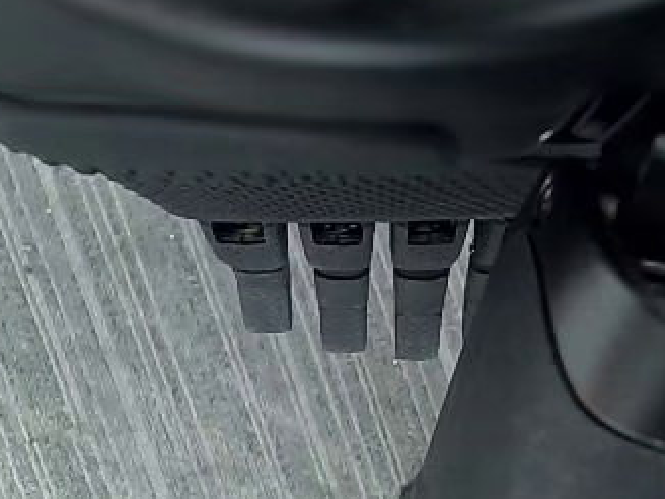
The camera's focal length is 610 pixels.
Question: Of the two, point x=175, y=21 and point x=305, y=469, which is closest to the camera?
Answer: Of point x=175, y=21 and point x=305, y=469, the shallower in depth is point x=175, y=21.

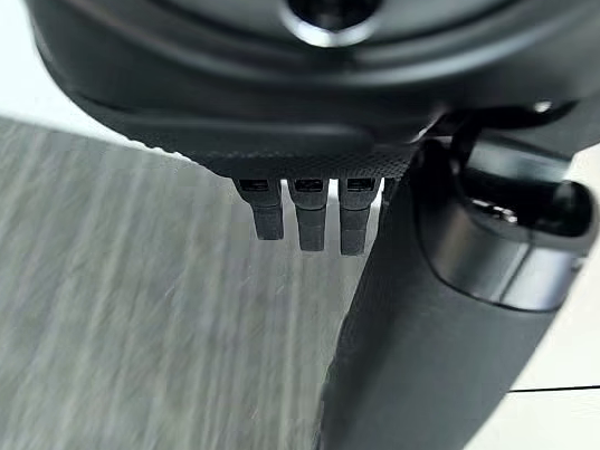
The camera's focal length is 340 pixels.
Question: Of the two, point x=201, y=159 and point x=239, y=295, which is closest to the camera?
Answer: Of point x=201, y=159 and point x=239, y=295, the shallower in depth is point x=201, y=159.

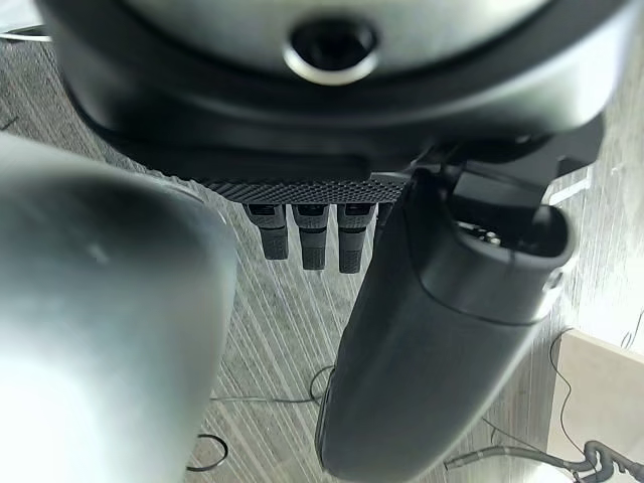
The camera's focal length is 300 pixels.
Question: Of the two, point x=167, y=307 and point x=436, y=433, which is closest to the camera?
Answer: Of point x=167, y=307 and point x=436, y=433, the shallower in depth is point x=436, y=433.

